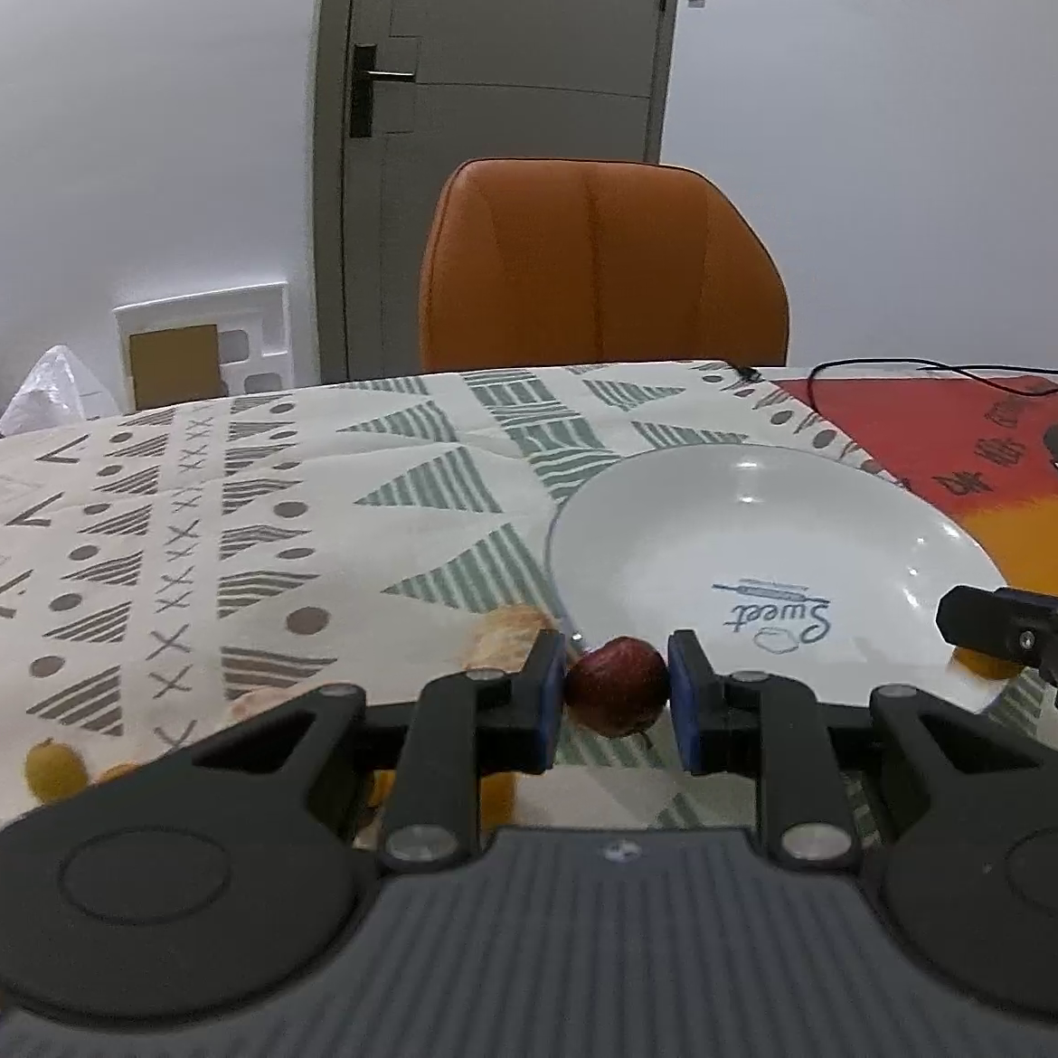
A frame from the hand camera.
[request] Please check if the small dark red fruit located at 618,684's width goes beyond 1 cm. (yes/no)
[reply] yes
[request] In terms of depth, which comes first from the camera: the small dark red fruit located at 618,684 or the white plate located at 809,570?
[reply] small dark red fruit
